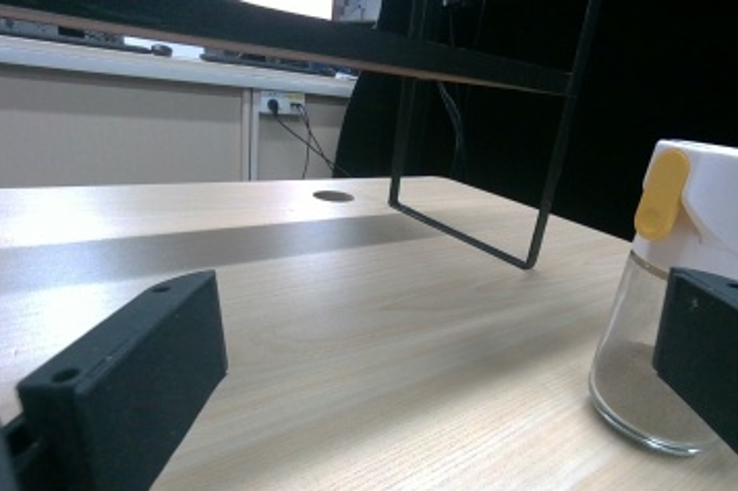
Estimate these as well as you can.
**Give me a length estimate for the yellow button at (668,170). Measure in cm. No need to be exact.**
4 cm

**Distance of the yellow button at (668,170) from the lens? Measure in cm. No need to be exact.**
18 cm

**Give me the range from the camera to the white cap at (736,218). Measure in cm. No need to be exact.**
17 cm

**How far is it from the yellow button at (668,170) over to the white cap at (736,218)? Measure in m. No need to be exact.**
0.03 m

